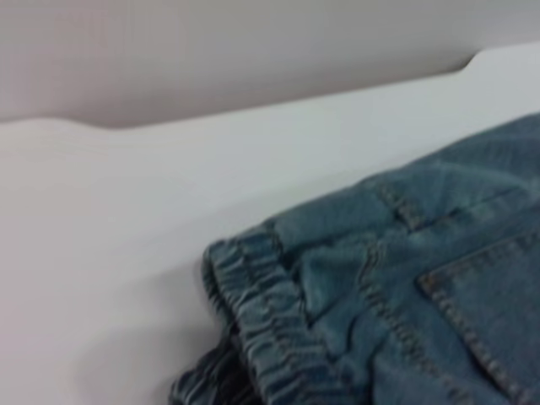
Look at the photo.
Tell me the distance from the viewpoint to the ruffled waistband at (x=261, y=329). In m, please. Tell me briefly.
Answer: The camera is 0.236 m from the ruffled waistband at (x=261, y=329).
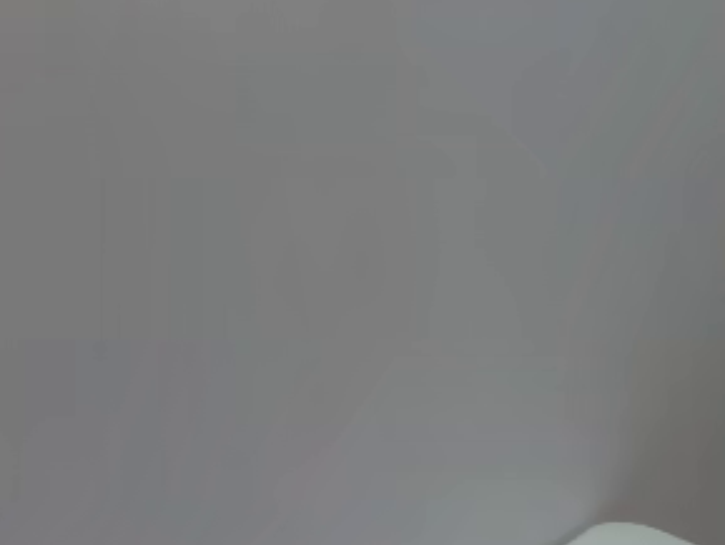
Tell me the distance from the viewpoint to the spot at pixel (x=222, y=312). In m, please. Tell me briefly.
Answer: The camera is 0.533 m from the spot at pixel (x=222, y=312).
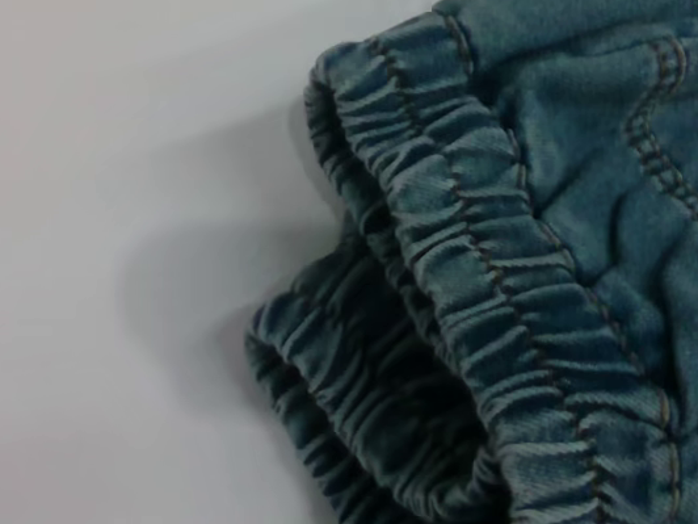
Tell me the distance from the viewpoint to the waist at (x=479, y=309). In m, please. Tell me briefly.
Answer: The camera is 0.172 m from the waist at (x=479, y=309).
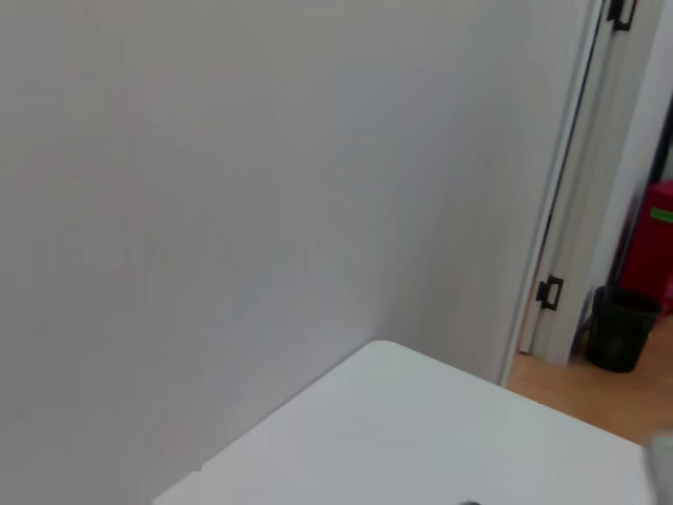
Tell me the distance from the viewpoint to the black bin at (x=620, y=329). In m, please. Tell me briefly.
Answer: The camera is 2.222 m from the black bin at (x=620, y=329).
